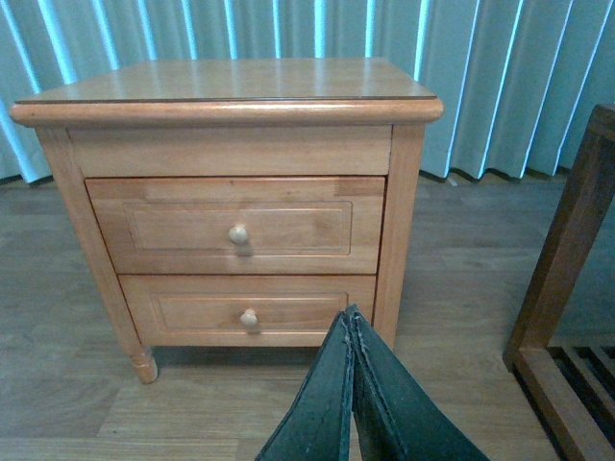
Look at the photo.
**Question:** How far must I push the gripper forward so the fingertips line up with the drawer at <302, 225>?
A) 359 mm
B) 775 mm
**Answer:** A

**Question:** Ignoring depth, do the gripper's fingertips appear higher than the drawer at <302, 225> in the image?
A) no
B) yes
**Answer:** A

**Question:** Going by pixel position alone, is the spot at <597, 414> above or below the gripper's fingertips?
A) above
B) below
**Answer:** B

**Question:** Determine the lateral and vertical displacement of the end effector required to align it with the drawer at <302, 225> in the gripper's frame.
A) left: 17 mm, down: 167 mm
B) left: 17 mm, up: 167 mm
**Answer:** A

